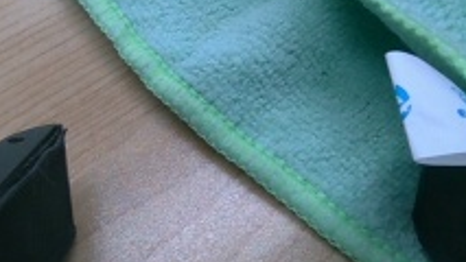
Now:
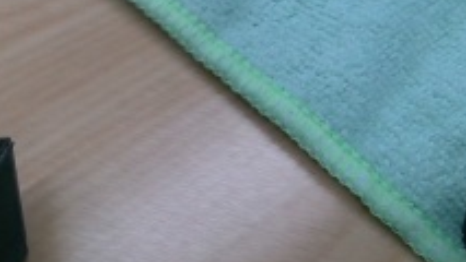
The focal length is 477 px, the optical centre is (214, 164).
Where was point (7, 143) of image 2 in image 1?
on the gripper
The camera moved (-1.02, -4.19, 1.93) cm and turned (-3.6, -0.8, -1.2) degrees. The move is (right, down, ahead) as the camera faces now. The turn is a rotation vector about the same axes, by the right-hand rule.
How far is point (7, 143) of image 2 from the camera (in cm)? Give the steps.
Match in image 1: it moves with the camera, so can't triangulate
Depth by eye ≈ 8.2 cm
